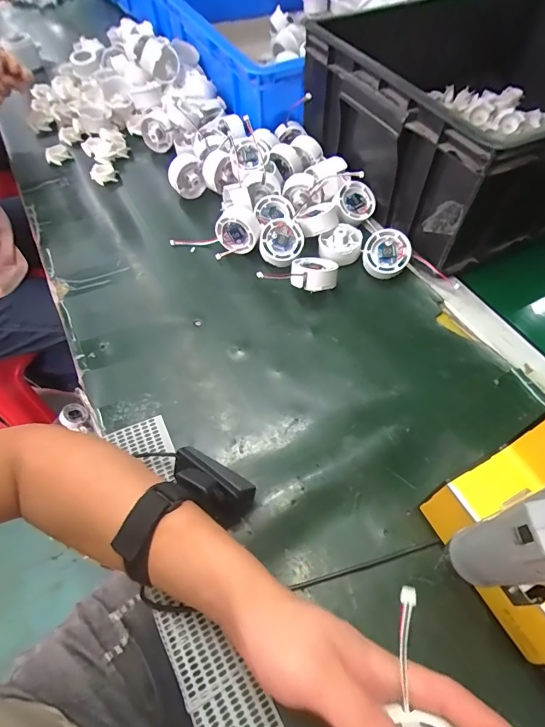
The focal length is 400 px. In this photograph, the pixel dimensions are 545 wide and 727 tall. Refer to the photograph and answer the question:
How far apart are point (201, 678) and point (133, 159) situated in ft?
2.327

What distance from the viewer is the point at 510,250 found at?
514mm

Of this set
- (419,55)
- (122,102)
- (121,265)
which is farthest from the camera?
(122,102)

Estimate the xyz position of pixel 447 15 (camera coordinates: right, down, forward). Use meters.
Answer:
(0.254, -0.505, 0.576)

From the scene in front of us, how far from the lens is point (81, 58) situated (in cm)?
79.5

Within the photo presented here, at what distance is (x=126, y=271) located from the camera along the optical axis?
1.679 feet

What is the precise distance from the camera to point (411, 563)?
322mm

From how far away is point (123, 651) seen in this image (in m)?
0.440

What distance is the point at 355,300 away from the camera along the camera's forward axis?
48.7cm

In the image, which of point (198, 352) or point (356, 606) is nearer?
point (356, 606)

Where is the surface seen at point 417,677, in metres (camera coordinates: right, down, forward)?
(0.076, 0.164, 0.207)

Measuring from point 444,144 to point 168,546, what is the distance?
0.435m

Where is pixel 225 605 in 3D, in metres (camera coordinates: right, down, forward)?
(-0.028, 0.146, 0.239)

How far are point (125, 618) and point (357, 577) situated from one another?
303 mm

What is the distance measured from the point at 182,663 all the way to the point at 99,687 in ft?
0.699

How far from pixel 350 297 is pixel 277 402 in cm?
17.5

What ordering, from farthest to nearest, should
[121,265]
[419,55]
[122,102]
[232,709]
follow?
[122,102] → [419,55] → [121,265] → [232,709]

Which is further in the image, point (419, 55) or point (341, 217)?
point (419, 55)

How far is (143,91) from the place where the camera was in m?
0.648

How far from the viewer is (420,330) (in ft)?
1.488

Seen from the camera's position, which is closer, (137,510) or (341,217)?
(137,510)

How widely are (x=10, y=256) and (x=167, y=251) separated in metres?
0.519

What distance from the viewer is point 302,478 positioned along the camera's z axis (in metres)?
0.356
